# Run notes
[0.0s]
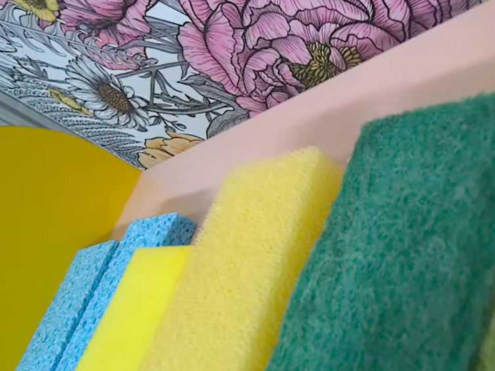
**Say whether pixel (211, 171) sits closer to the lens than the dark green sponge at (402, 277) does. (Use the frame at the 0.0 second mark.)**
nope

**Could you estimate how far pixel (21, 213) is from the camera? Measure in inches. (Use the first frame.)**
around 15.7 inches

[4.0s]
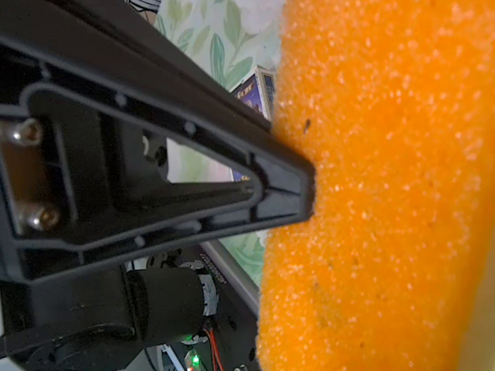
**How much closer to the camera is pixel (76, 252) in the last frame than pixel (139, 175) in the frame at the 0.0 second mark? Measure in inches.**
12.3 inches

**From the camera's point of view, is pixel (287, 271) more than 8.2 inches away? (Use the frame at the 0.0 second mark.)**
nope

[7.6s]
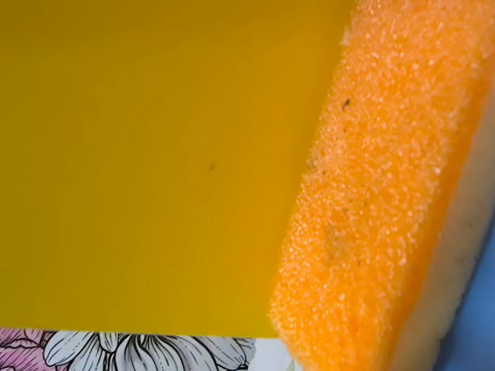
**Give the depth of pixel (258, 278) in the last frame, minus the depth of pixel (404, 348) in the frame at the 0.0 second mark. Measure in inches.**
2.6 inches

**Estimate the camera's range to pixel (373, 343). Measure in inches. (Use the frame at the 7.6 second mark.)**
around 4.1 inches

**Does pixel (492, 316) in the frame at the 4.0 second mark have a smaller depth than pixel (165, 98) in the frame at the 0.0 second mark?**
yep

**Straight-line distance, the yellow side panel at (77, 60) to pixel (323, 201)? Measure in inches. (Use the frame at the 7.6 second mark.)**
around 2.9 inches

